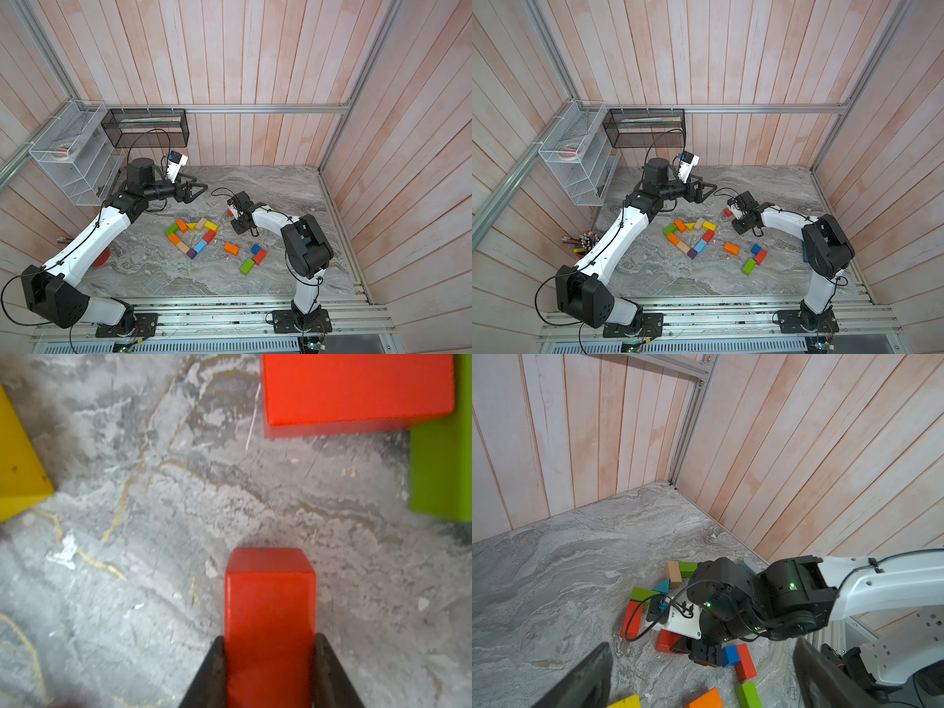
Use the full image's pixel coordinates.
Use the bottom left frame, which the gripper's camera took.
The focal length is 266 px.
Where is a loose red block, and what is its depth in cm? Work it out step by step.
Location: (354, 372)
Edge pixels: (261, 381), (453, 370)
Apparent size = √((453 - 261)² + (381 - 370)²) = 192 px
Physical size ≈ 6.1 cm
Depth = focal length · physical size / apparent size = 266 · 6.1 / 192 = 8.5 cm
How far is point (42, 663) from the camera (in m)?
0.112
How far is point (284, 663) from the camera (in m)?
0.081
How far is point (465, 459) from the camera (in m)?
0.085
